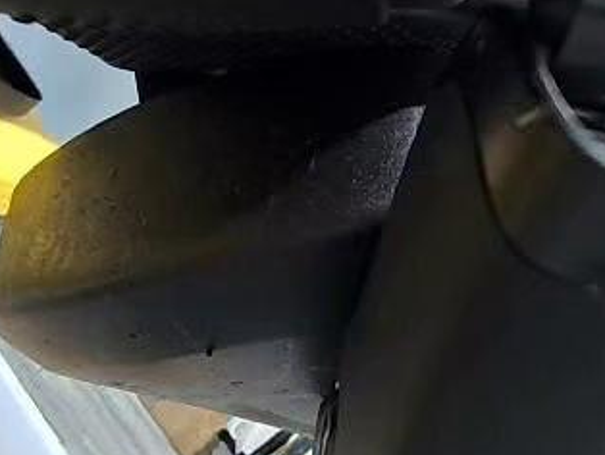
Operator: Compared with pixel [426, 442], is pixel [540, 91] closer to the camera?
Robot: yep
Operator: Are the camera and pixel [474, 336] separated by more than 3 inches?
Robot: nope
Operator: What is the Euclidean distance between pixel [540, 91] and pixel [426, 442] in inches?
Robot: roughly 1.8 inches
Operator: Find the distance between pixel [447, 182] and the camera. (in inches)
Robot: Somewhere near 2.5 inches.
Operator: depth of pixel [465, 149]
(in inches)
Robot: About 2.4 inches.
